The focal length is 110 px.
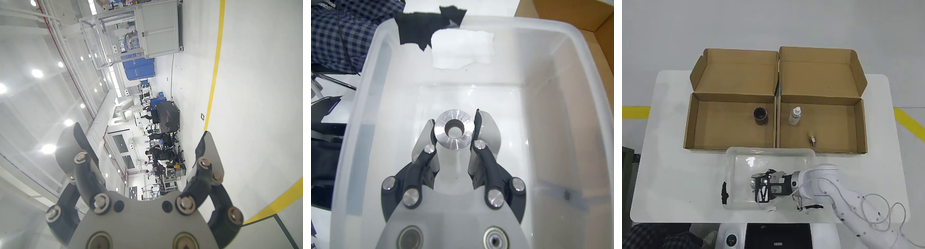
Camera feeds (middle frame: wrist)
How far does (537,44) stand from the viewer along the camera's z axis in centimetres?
11.5

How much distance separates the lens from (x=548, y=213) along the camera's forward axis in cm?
11.8

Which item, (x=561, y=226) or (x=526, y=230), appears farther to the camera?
(x=526, y=230)

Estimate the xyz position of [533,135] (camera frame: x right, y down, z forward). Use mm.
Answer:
(108, 23, 158)

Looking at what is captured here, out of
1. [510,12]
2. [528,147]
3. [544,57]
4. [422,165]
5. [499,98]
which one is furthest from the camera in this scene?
[510,12]

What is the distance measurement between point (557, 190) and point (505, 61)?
161 millimetres

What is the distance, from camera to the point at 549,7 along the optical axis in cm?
19.4

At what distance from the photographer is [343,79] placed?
560mm

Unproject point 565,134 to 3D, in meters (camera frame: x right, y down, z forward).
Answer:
(0.108, 0.015, 0.106)

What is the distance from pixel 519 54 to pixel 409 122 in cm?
17.7

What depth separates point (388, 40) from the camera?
0.356 feet

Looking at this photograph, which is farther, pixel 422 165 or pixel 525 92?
pixel 525 92

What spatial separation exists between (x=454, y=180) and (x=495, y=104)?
0.13 meters

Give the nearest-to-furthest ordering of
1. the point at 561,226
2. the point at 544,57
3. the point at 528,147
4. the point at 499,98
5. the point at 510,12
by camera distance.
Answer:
the point at 561,226
the point at 544,57
the point at 528,147
the point at 499,98
the point at 510,12

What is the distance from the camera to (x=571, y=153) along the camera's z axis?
0.10 metres

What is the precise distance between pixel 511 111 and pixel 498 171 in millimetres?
131

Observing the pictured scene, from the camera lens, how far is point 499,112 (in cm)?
17.9

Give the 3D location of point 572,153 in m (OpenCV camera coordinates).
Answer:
(0.108, 0.032, 0.098)

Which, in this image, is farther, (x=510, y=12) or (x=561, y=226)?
(x=510, y=12)

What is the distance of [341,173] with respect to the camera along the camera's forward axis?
0.228ft

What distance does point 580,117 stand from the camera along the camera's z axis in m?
0.09

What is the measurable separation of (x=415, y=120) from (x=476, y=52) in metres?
0.13

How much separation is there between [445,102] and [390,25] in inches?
4.45
